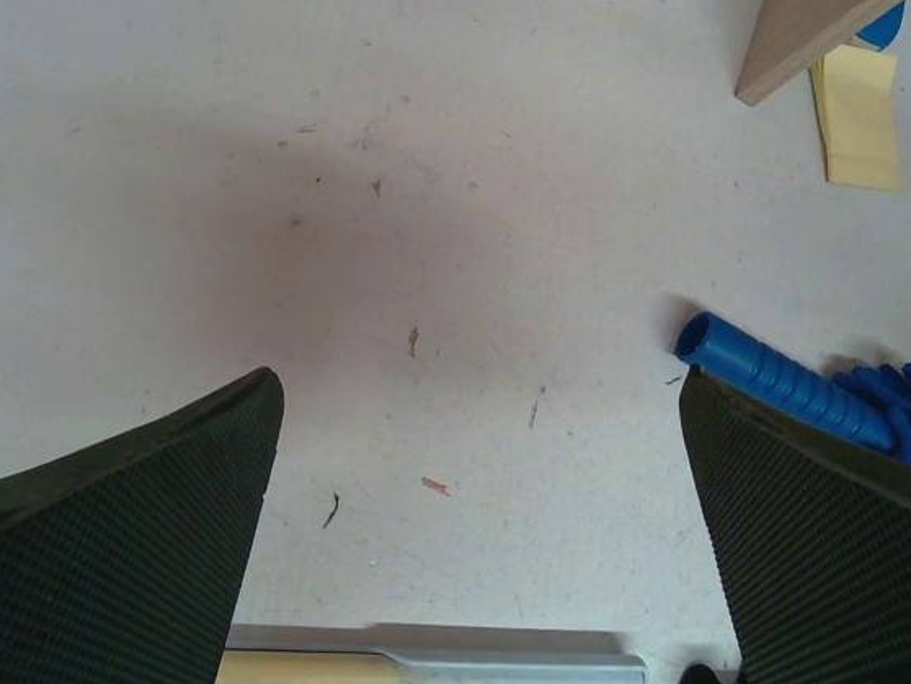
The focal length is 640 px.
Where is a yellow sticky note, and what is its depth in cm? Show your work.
Location: (851, 77)
Edges: (852, 47), (858, 184)
Apparent size = √((858 - 852)² + (184 - 47)²) = 137 px
Physical size ≈ 7.3 cm
Depth = focal length × physical size / apparent size = 640 × 7.3 / 137 = 34.1 cm
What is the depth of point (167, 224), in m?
0.228
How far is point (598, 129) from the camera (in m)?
0.293
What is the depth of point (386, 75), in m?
0.266
